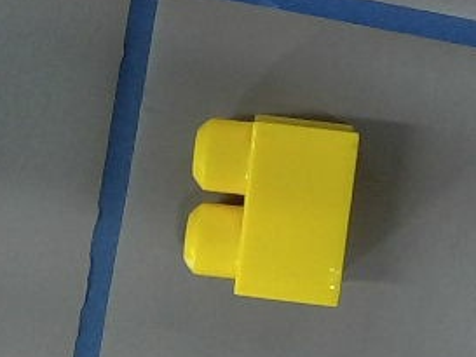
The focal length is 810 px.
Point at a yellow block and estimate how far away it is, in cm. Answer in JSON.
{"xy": [279, 241], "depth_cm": 28.1}
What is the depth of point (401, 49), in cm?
30.7
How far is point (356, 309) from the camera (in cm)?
31.7
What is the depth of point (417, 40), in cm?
30.6
